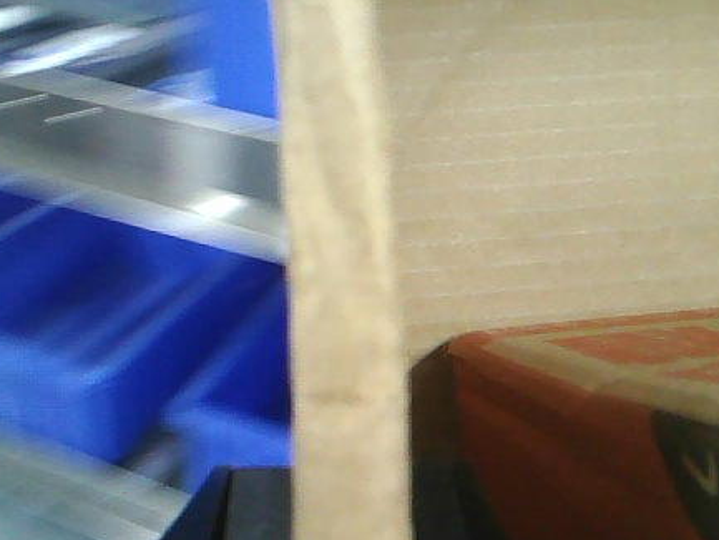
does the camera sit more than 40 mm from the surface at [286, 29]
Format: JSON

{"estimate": true}

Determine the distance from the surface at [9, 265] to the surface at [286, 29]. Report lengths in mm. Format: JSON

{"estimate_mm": 1082}

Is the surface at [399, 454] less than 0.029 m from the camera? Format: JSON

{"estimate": false}

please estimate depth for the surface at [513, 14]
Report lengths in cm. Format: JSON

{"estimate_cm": 25.4}

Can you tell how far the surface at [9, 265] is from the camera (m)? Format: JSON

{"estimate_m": 1.055}

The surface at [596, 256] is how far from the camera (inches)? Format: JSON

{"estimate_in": 10.6}

